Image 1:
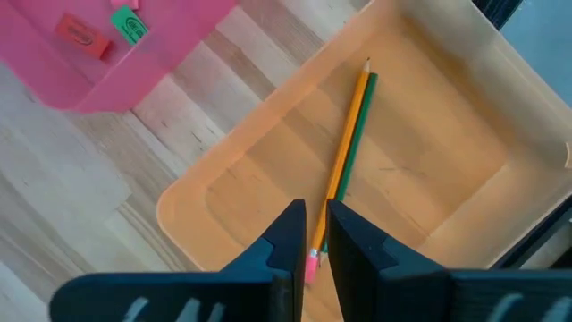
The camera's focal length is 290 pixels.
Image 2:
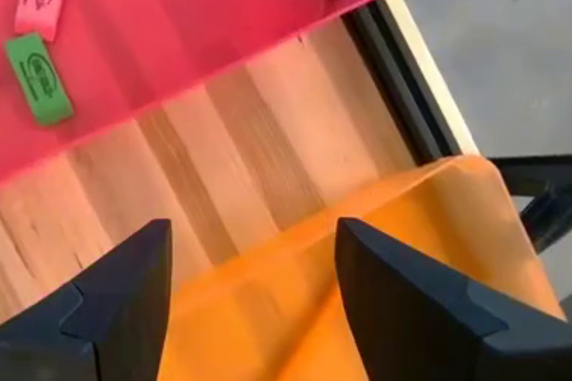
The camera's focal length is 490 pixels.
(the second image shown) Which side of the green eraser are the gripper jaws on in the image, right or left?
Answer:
Right
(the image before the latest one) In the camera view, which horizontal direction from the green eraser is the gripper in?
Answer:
Right
